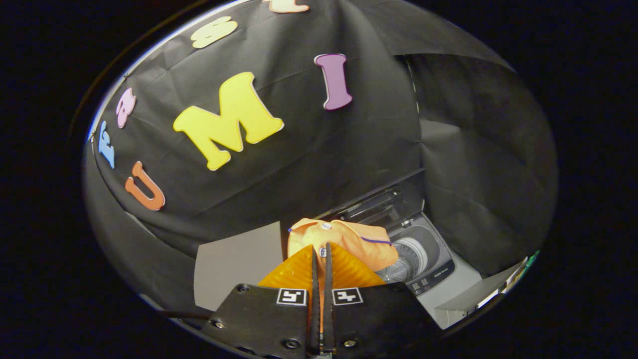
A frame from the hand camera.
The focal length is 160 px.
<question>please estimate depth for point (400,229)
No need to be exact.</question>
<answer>45cm.</answer>
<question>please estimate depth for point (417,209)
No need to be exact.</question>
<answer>44cm.</answer>
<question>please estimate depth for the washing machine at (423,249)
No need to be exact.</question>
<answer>41cm.</answer>
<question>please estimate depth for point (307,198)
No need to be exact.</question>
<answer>80cm.</answer>
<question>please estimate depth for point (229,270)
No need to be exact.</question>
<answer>30cm.</answer>
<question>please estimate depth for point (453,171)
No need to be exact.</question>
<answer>54cm.</answer>
